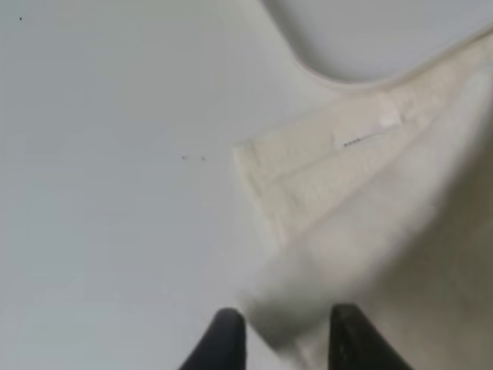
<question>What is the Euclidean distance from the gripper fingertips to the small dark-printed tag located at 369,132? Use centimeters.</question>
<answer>11.8 centimeters.</answer>
